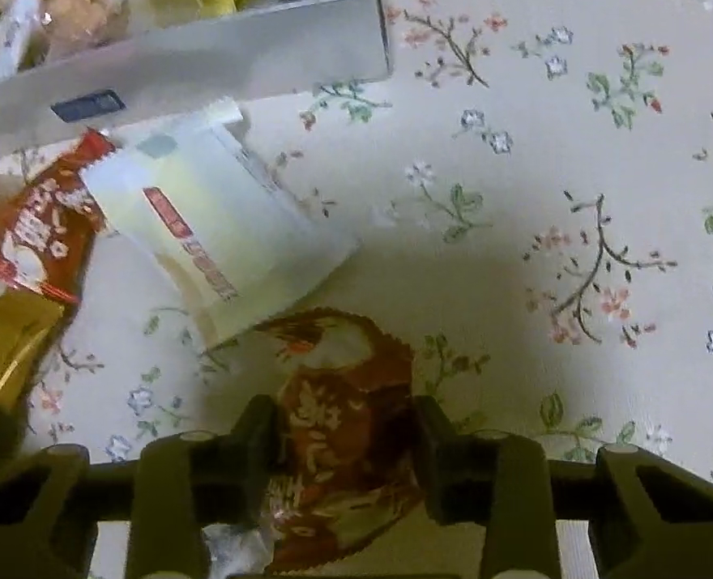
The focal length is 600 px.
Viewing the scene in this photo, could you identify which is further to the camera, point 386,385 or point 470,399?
point 470,399

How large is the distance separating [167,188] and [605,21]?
0.646ft

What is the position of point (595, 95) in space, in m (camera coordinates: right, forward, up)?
(0.095, 0.217, 0.076)

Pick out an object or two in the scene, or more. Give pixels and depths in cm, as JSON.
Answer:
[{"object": "dark red crinkled snack packet", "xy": [347, 417], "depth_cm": 12.7}]

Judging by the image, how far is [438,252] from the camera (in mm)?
200

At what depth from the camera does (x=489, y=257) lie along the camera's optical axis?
0.20 metres

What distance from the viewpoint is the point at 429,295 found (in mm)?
195

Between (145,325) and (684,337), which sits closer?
(684,337)

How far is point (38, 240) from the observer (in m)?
0.20

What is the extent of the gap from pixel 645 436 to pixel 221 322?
0.14 m

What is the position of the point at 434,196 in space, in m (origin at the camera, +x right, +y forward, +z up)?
(0.027, 0.208, 0.032)

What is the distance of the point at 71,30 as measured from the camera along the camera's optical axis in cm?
21.6

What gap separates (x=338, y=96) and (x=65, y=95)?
0.11 metres

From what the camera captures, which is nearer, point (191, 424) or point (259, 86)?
point (191, 424)

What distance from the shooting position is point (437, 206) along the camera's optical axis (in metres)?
0.21

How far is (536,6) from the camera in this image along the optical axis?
0.777ft

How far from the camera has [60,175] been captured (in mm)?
203
